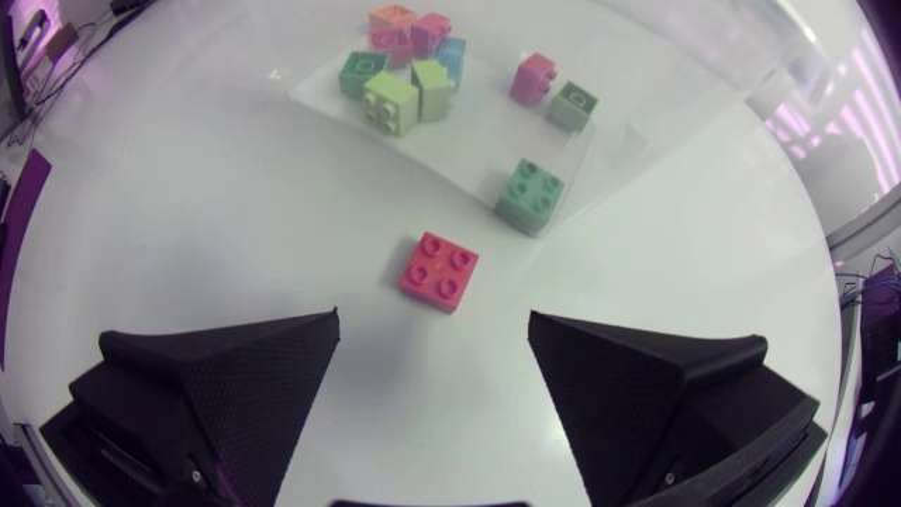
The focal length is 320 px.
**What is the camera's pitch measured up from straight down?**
About 20°

